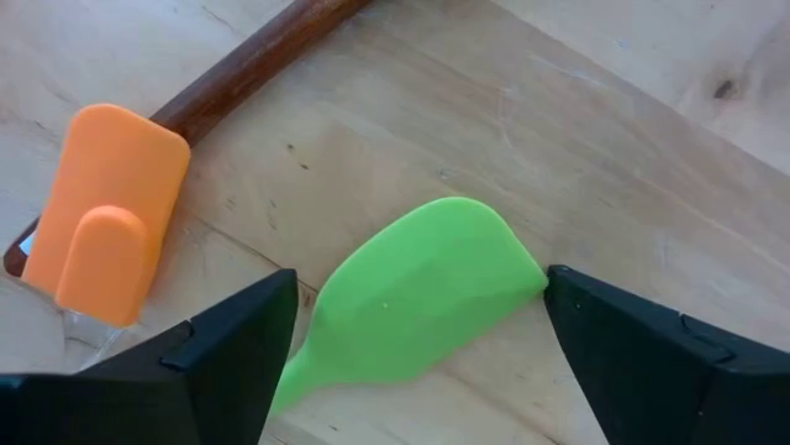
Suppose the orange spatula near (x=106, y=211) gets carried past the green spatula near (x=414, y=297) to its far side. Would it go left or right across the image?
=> Right.
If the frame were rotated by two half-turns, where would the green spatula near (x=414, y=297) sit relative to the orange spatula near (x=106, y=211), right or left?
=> Right.
